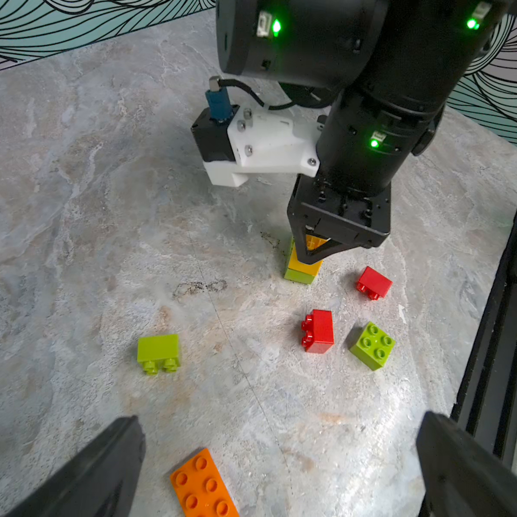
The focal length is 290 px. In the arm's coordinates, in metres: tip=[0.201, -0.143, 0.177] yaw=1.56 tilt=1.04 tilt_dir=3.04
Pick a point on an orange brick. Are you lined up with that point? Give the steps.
Orange brick: at (199, 487)
Spot straight below the gripper: (246, 445)
Error right in the image ≈ -0.034 m
Error up in the image ≈ -0.025 m
Image right, in the arm's axes = (cos(yaw), sin(yaw)) = (cos(1.56), sin(1.56)) = (0.011, 1.000)
Image up, in the arm's axes = (-sin(yaw), cos(yaw)) = (-1.000, 0.011)
Move = error right × image right + error up × image up = -0.034 × (0.011, 1.000) + (-0.025) × (-1.000, 0.011) = (0.025, -0.034) m
Target = tip + move = (0.201, -0.143) + (0.025, -0.034) = (0.226, -0.177) m
Distance to move = √(0.025² + (-0.034)²) = 0.042 m
Lined up (within 0.02 m)? 0.042 ≥ 0.02, so no
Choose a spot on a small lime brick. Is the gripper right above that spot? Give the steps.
Small lime brick: at (372, 349)
Spot straight below the gripper: (246, 445)
Error right in the image ≈ 0.120 m
Error up in the image ≈ 0.078 m
Image right, in the arm's axes = (cos(yaw), sin(yaw)) = (cos(1.56), sin(1.56)) = (0.011, 1.000)
Image up, in the arm's axes = (-sin(yaw), cos(yaw)) = (-1.000, 0.011)
Move = error right × image right + error up × image up = 0.120 × (0.011, 1.000) + 0.078 × (-1.000, 0.011) = (-0.077, 0.121) m
Target = tip + move = (0.201, -0.143) + (-0.077, 0.121) = (0.124, -0.022) m
Distance to move = √((-0.077)² + 0.121²) = 0.143 m
Lined up (within 0.02 m)? 0.143 ≥ 0.02, so no
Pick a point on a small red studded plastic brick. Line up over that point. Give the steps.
Small red studded plastic brick: at (317, 325)
Spot straight below the gripper: (246, 445)
Error right in the image ≈ 0.061 m
Error up in the image ≈ 0.093 m
Image right, in the arm's axes = (cos(yaw), sin(yaw)) = (cos(1.56), sin(1.56)) = (0.011, 1.000)
Image up, in the arm's axes = (-sin(yaw), cos(yaw)) = (-1.000, 0.011)
Move = error right × image right + error up × image up = 0.061 × (0.011, 1.000) + 0.093 × (-1.000, 0.011) = (-0.092, 0.062) m
Target = tip + move = (0.201, -0.143) + (-0.092, 0.062) = (0.109, -0.081) m
Distance to move = √((-0.092)² + 0.062²) = 0.111 m
Lined up already (within 0.02 m)? 0.111 ≥ 0.02, so no
